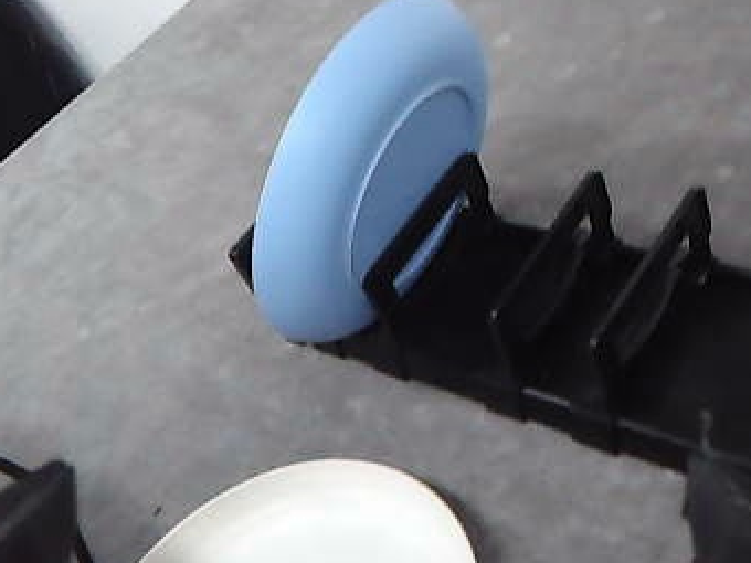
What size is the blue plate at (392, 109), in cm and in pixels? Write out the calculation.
True span ~ 18.5 cm
Edges: (267, 320), (459, 10)
Span in the image = sqrt((459 - 267)**2 + (320 - 10)**2) = 365 px
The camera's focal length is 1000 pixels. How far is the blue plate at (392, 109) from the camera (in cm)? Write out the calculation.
Depth = focal length * true span / span in the image = 1000 * 18.5 / 365 = 50.7 cm
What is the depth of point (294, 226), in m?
0.46
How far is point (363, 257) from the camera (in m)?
0.50
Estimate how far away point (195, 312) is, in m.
0.68
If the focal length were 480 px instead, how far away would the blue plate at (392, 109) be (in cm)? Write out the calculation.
Depth = focal length * true span / span in the image = 480 * 18.5 / 365 = 24.3 cm
